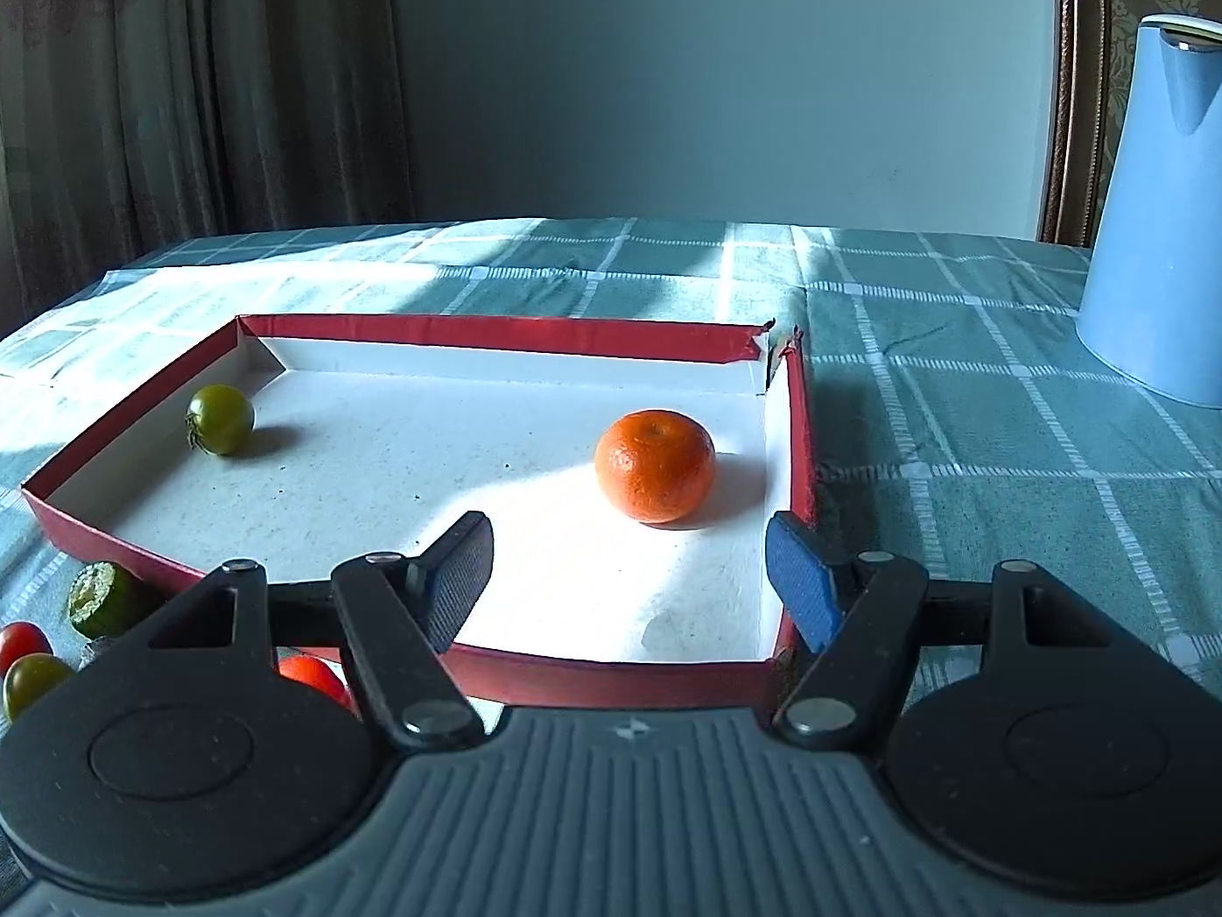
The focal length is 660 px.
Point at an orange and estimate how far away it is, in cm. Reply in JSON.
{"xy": [654, 465], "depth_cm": 22.6}
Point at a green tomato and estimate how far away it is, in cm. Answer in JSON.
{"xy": [221, 413], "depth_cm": 26.7}
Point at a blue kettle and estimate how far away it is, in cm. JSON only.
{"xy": [1184, 275], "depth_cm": 28.0}
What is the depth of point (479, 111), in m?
1.196
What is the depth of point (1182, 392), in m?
0.294
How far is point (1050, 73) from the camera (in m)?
0.710
